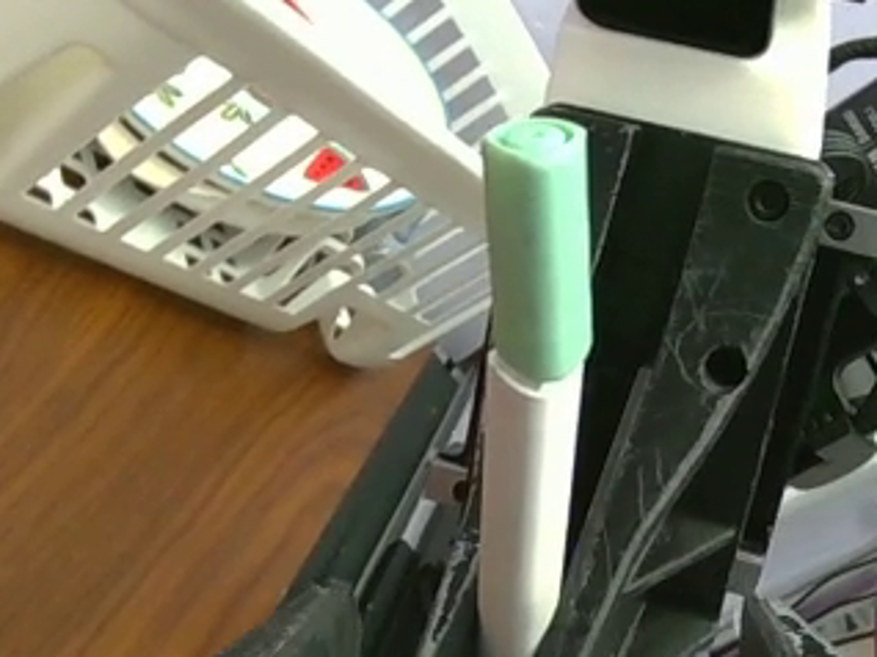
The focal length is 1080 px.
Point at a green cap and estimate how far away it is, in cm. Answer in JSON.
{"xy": [539, 183], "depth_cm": 11.8}
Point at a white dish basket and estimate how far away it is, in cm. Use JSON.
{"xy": [208, 45], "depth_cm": 35.9}
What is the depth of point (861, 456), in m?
0.363
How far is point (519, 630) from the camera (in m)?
0.163
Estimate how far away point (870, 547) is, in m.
0.820
